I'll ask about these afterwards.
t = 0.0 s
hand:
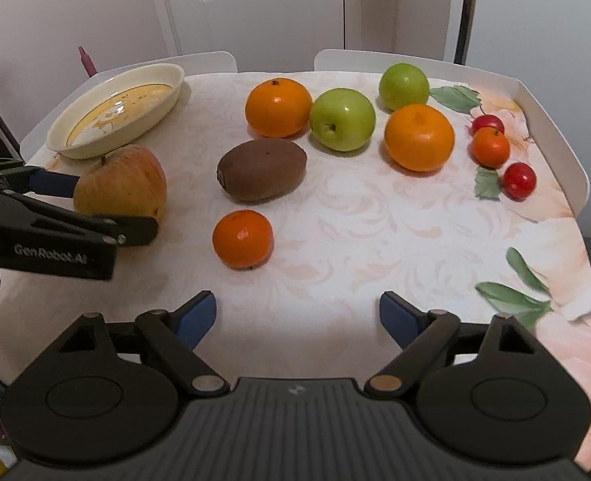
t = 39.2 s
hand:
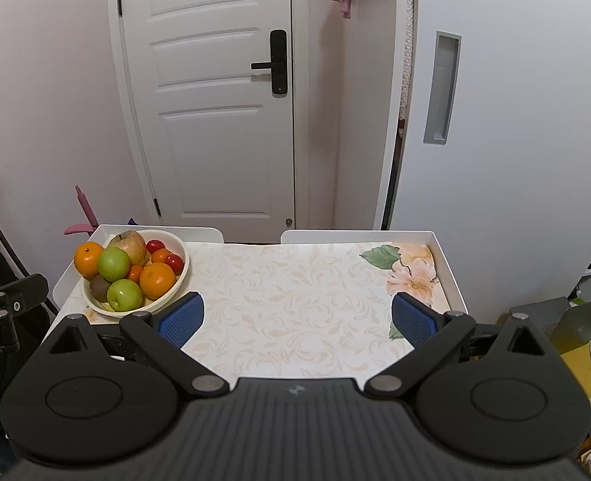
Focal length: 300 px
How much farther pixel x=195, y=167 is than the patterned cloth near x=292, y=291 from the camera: 93.1 cm.
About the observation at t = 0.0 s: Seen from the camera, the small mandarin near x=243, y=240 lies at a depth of 17.0 cm.
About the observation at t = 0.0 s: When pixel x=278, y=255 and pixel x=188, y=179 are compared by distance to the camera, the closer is pixel x=278, y=255.
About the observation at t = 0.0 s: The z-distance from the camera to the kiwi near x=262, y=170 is 19.8 cm.
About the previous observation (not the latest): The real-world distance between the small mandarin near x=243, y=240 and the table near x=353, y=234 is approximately 7.3 cm.
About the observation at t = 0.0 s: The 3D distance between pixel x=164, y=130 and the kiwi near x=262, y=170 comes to 17.1 cm.
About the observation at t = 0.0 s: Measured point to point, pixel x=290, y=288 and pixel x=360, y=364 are 6.1 cm apart.
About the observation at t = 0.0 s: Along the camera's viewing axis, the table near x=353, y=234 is 19.7 cm out.
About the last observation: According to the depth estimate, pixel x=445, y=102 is 42.6 cm from the camera.
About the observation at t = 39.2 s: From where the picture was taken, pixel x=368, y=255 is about 51.0 cm away.
